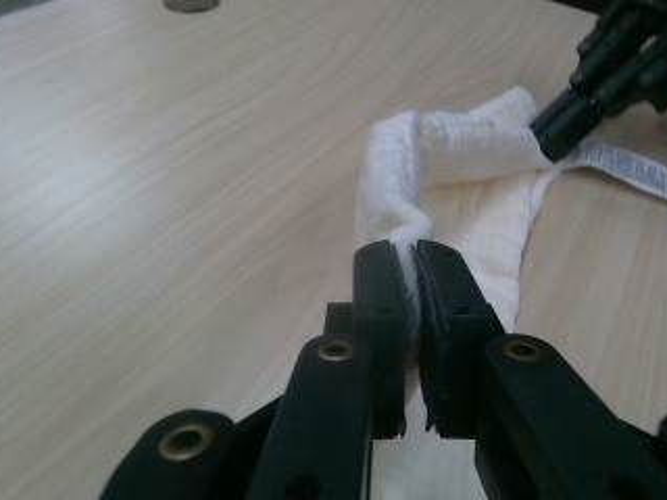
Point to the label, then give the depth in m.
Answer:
[649,178], 0.275 m

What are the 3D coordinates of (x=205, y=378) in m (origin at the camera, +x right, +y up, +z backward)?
(-0.052, -0.052, -0.186)

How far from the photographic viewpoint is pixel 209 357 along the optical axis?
0.192m

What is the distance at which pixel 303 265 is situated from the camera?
0.224 metres

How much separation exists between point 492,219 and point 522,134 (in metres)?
0.058

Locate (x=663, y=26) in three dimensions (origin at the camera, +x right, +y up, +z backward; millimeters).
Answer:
(184, 125, -239)

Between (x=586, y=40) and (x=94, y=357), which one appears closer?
(x=94, y=357)

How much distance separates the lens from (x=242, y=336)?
19.8 centimetres

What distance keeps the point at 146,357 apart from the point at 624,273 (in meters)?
0.233

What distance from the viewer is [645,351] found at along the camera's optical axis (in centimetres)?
19.7

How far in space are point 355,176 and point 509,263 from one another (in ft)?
0.332

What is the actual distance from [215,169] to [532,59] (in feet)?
0.937

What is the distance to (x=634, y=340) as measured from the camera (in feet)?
0.658

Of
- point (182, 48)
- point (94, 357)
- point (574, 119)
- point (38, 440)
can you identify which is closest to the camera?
point (38, 440)

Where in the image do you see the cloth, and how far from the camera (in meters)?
(461,146), 0.236 meters

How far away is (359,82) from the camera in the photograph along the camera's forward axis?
1.103 ft

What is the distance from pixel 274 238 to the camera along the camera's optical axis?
0.235 m

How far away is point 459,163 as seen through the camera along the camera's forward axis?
24.1 centimetres

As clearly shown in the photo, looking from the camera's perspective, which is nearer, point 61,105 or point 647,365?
point 647,365
